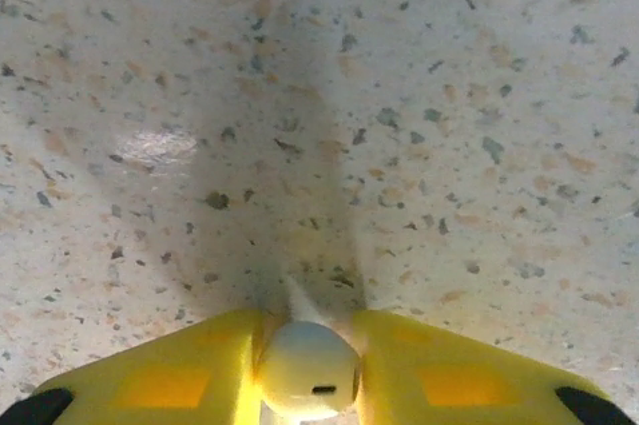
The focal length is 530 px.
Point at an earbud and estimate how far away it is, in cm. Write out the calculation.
Position in the image: (306, 366)
Edge pixels: (293, 419), (324, 327)
Apparent size = sqrt((324 - 293)**2 + (419 - 327)**2) = 97 px
Physical size ~ 1.6 cm
Depth = focal length * physical size / apparent size = 530 * 1.6 / 97 = 8.7 cm
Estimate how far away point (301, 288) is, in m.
0.09
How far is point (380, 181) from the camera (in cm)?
7.8
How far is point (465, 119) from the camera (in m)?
0.07
